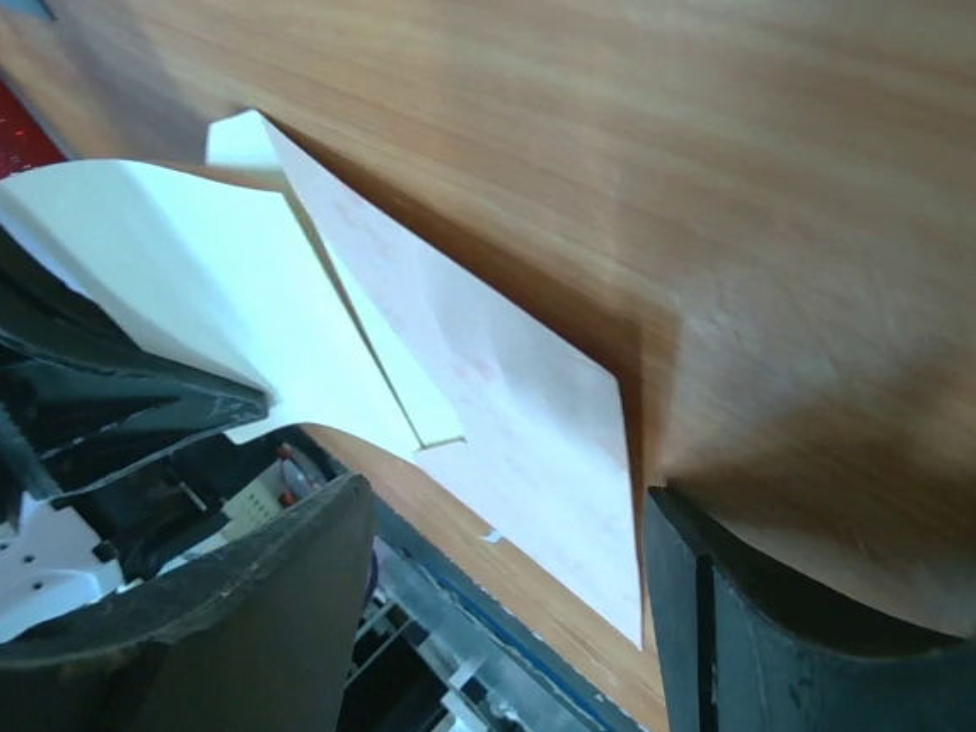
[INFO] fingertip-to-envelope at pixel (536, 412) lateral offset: Right 6 mm
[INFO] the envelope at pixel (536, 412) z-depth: 166 mm
